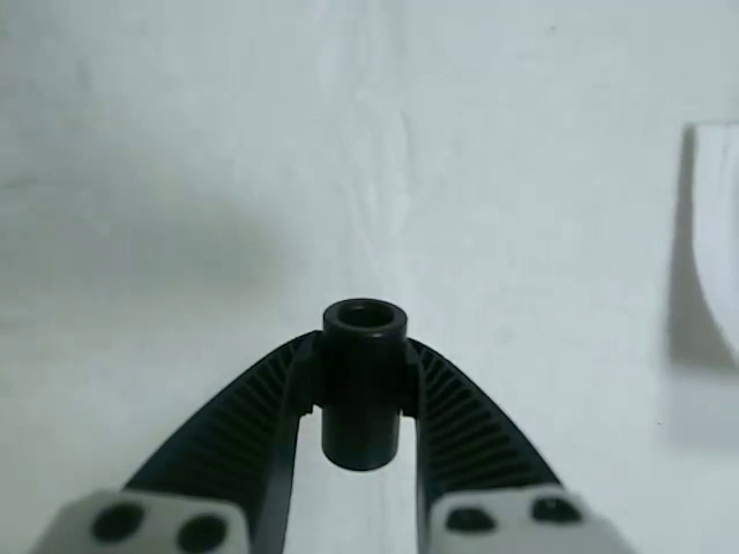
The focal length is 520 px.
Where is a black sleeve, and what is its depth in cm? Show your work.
Location: (364, 392)
Edge pixels: (368, 299), (368, 470)
Size in the image = 470 - 299 = 171 px
Actual size: about 4.4 cm
Distance = focal length * actual size / size in the image = 520 * 4.4 / 171 = 13.4 cm
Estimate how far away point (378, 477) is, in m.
0.190
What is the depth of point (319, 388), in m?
0.128
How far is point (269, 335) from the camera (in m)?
0.180
